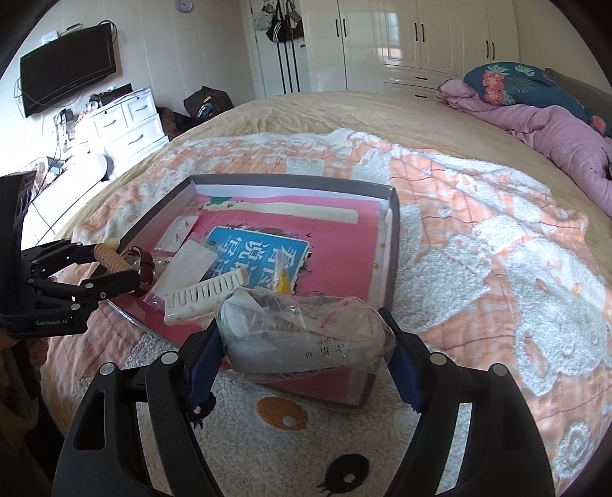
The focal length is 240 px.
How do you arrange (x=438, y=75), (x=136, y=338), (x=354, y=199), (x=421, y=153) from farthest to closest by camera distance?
(x=438, y=75) → (x=421, y=153) → (x=354, y=199) → (x=136, y=338)

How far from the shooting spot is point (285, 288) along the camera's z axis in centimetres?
15.3

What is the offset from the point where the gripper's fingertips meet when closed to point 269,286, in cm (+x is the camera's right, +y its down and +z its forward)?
(-3.2, -0.5, 7.9)

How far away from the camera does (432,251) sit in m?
0.212

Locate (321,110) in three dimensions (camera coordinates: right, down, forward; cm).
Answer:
(6.8, -53.5, 77.5)

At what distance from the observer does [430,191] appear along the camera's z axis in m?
0.282

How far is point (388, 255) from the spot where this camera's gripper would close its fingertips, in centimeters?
11.6

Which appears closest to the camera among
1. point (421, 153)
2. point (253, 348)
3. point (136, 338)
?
point (253, 348)

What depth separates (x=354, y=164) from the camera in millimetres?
368

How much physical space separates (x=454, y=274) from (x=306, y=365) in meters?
0.173

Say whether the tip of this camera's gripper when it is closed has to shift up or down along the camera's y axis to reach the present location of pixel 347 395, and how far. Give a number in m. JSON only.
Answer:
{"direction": "down", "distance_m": 0.060}

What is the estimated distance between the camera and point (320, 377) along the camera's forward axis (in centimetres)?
14.6

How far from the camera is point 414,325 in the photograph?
164mm

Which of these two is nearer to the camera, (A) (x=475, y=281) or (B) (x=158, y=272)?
(A) (x=475, y=281)

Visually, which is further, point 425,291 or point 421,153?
point 421,153

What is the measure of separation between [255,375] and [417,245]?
0.652 feet

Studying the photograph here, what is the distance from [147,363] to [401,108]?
3.697 feet

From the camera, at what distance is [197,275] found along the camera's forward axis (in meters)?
0.204

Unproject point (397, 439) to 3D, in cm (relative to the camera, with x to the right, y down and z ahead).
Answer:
(5.9, 11.8, 10.4)

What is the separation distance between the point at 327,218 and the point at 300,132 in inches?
15.58

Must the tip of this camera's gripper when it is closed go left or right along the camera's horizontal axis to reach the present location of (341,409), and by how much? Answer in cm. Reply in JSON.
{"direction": "right", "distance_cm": 2.3}

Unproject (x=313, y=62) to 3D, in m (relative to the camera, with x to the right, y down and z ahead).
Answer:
(0.098, -2.020, 1.899)

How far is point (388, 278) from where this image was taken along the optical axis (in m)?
0.174

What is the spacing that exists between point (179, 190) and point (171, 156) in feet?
1.106

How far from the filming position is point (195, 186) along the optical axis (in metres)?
0.340

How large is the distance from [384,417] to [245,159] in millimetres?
465

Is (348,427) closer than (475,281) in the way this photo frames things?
Yes
